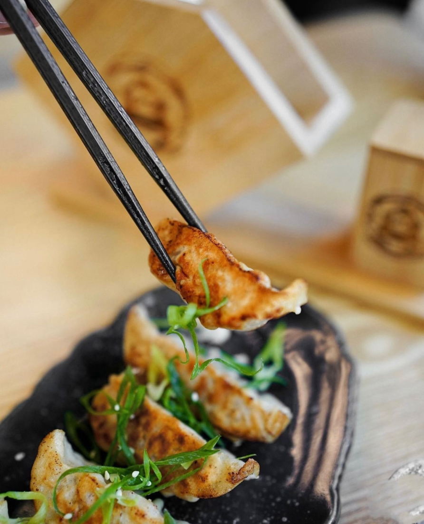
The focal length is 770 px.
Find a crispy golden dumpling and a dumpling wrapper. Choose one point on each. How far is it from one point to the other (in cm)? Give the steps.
Crispy golden dumpling: at (170, 443), depth ~ 31.5 cm
Dumpling wrapper: at (208, 386), depth ~ 34.1 cm
Offset in the image plane ~ 2.5 cm
Depth offset = 34.1 - 31.5 = 2.6 cm
Total distance = sqrt(offset in the image plane**2 + depth offset**2) = sqrt(2.5**2 + 2.6**2) = 3.6 cm
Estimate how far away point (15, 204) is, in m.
0.51
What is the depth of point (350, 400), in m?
0.34
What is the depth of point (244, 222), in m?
0.48
